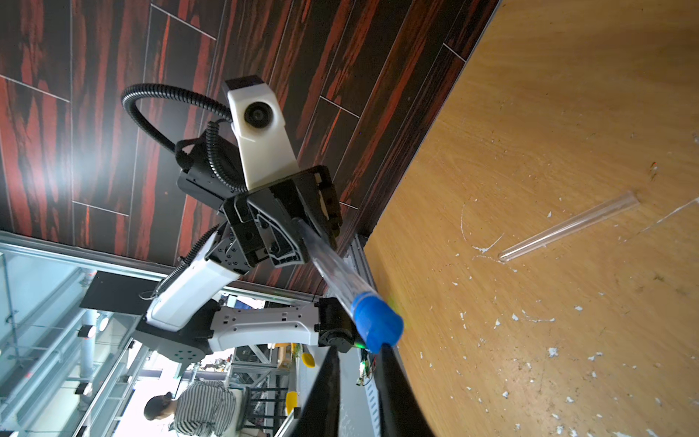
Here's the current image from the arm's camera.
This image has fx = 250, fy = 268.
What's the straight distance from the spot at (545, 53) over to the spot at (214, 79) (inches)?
My estimate is 25.1 inches.
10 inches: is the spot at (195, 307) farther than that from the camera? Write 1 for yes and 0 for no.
1
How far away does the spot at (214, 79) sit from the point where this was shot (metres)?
About 0.558 metres.
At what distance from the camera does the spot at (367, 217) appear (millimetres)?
The depth is 816 millimetres.
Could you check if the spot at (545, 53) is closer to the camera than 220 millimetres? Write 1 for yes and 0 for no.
0
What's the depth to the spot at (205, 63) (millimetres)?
Roughly 541 millimetres.
